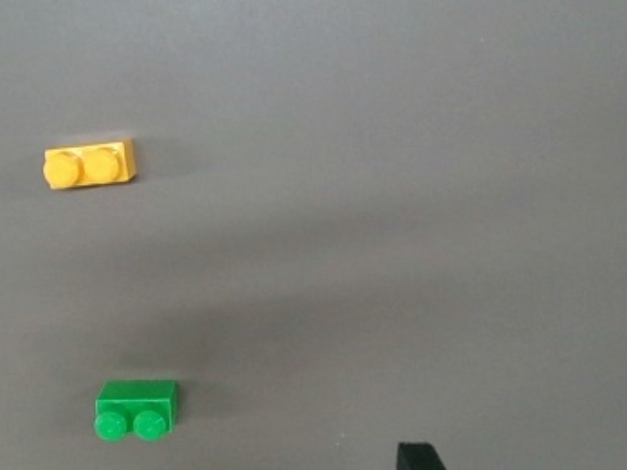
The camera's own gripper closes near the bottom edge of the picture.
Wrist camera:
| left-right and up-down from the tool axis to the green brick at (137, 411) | 73 millimeters left, 153 millimeters down. |
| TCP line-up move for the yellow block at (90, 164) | 103 millimeters left, 51 millimeters up. |
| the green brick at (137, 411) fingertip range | 434 millimeters. |
